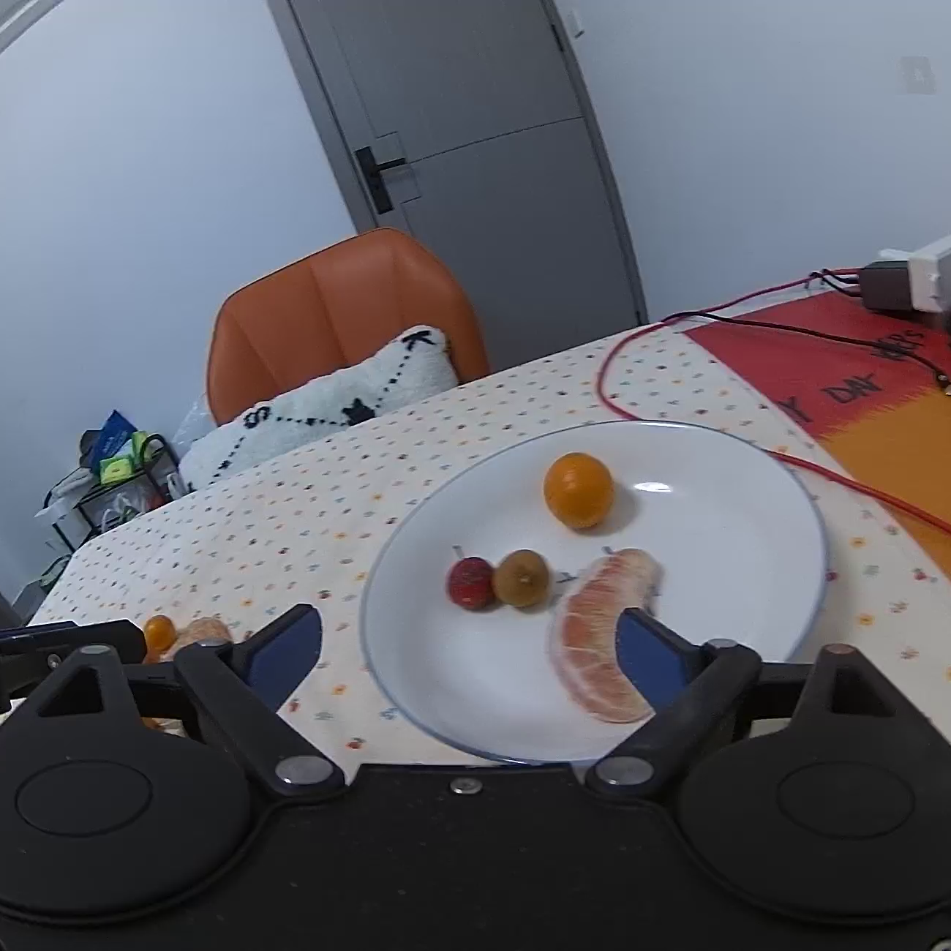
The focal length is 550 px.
Width of the red fruit at <469, 582> please. A rough figure will do.
=> 0.02 meters
what is distance of the brownish-green fruit at <522, 578> to the camera
A rough figure will do.
=> 0.24 meters
Measure the white plate at <729, 469> to the red fruit at <469, 582>, straight line. A rough figure will do.
=> 0.14 meters
